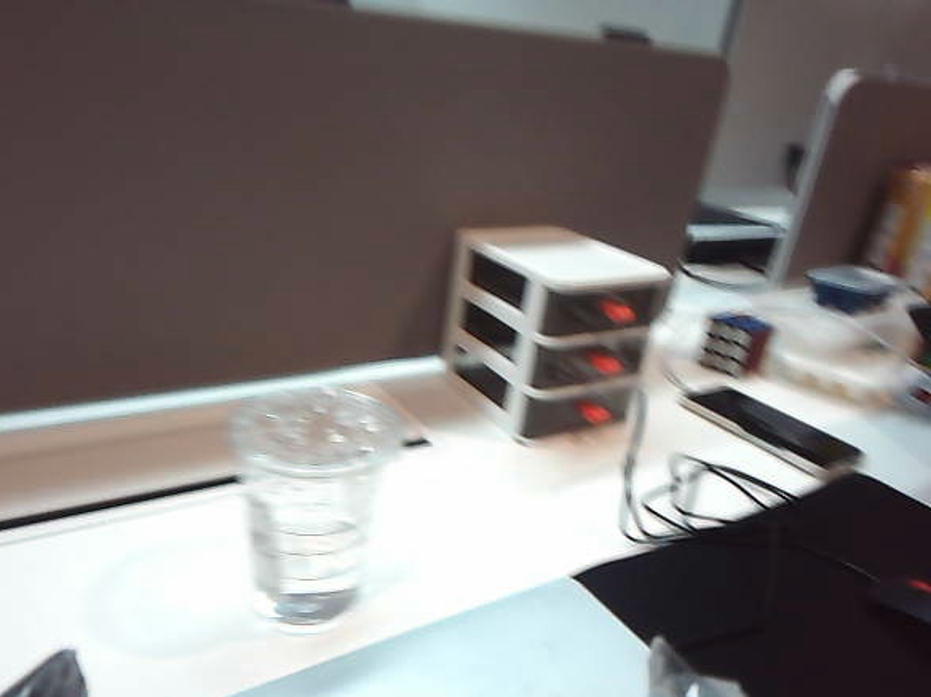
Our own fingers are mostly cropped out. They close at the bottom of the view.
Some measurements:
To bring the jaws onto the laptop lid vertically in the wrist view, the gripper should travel 23 centimeters down.
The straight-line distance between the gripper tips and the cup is 28 centimeters.
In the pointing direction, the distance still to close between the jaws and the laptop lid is 18 centimeters.
